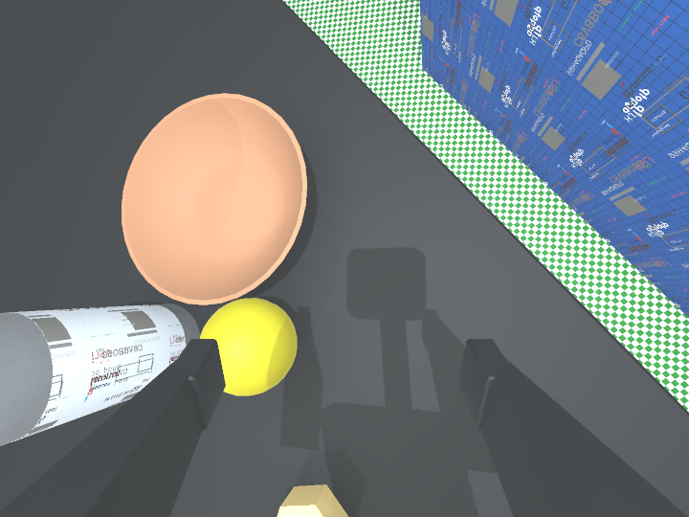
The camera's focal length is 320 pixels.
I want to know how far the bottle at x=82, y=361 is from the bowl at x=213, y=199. Looks like 0.13 m.
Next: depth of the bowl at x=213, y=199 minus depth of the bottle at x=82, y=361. About 0.08 m further away.
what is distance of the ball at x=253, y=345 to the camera The camera is 0.17 m from the ball at x=253, y=345.
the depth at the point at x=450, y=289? Depth: 0.20 m.
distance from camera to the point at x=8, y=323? That's 0.14 m.
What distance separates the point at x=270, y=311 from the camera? It's about 0.18 m away.
